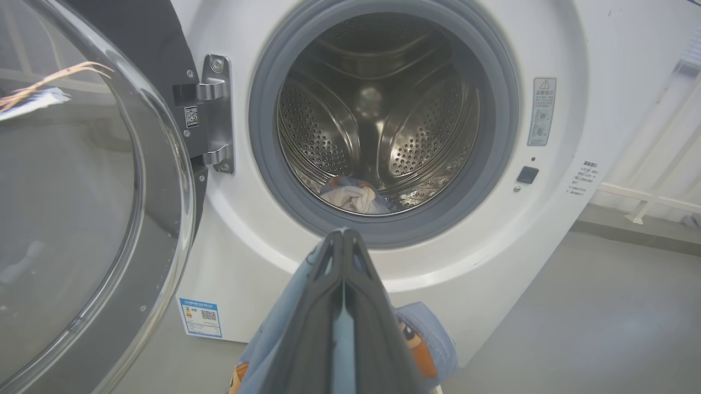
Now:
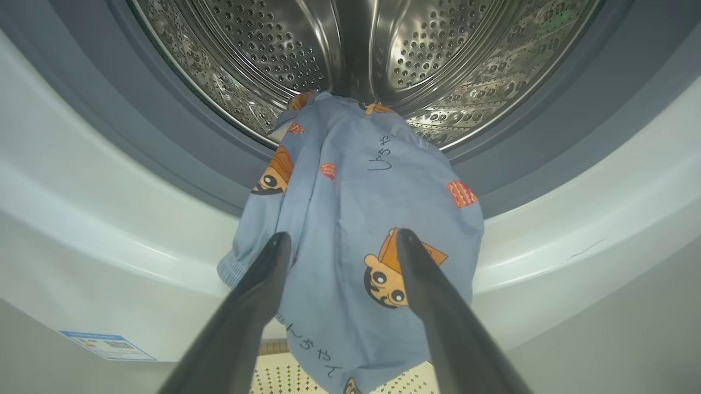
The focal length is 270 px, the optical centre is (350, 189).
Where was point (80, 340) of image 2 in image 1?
[186, 309]
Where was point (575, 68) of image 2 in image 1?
[461, 175]
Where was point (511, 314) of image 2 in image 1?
[454, 311]
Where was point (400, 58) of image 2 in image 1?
[396, 157]
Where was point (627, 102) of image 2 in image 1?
[472, 190]
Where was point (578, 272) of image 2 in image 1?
[481, 277]
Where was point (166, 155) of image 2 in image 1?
[292, 198]
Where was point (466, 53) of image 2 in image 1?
[437, 158]
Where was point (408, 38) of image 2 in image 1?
[402, 147]
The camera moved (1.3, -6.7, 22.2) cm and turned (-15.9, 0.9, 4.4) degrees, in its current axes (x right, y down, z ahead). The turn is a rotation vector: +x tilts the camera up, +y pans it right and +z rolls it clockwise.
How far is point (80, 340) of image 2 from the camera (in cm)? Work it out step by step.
Match in image 1: (186, 309)
Lens distortion: too large to triangulate
Depth by eye ~ 27.4 cm
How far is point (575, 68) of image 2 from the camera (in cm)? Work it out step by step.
Match in image 1: (461, 175)
Lens distortion: too large to triangulate
Depth by eye ~ 16.3 cm
